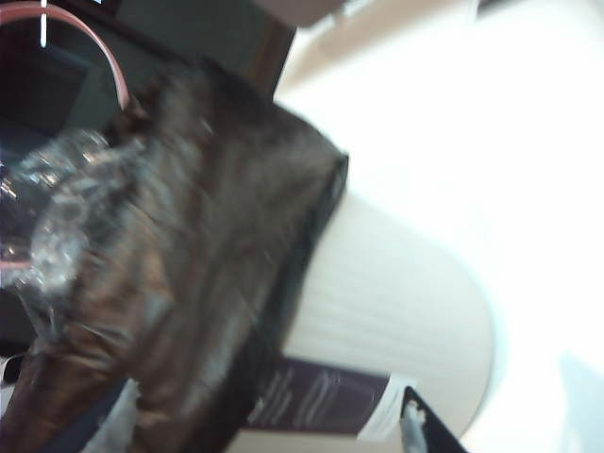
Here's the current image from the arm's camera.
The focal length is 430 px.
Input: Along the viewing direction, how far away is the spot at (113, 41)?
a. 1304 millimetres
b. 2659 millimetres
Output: b. 2659 millimetres
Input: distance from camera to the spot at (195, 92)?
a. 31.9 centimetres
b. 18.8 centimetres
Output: b. 18.8 centimetres
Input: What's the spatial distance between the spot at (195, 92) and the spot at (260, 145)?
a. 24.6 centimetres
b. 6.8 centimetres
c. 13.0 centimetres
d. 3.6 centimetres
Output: d. 3.6 centimetres
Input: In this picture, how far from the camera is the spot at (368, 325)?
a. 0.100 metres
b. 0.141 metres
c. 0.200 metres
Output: c. 0.200 metres
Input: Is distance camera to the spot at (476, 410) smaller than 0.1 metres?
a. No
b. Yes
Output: a. No
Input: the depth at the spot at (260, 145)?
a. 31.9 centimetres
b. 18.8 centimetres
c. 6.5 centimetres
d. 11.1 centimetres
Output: b. 18.8 centimetres
